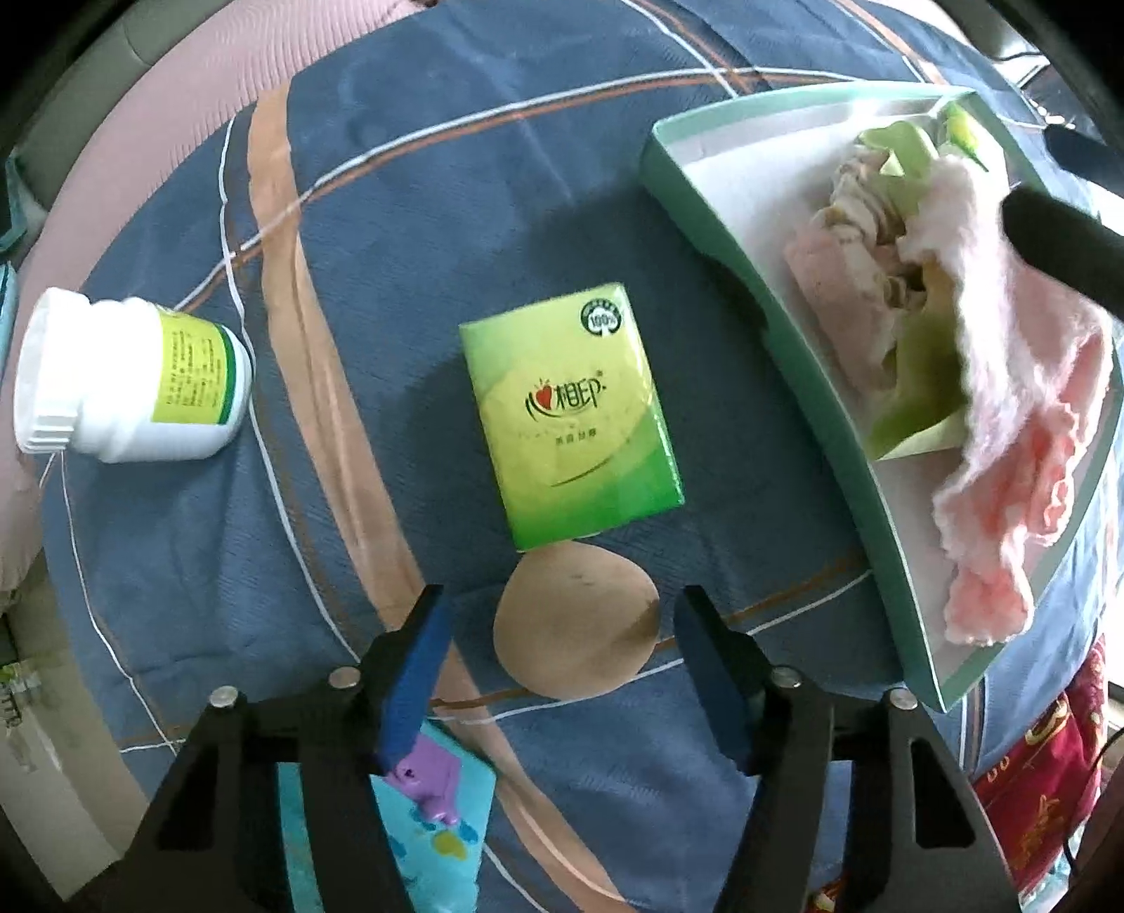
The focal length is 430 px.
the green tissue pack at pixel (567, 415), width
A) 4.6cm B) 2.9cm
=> A
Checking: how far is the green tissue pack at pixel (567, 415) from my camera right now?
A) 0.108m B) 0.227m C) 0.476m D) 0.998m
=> A
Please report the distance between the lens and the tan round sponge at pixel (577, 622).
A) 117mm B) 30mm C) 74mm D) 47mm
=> A
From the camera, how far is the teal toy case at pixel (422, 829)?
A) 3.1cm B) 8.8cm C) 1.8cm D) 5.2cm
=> B
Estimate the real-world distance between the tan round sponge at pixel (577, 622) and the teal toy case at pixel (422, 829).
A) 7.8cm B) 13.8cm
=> A
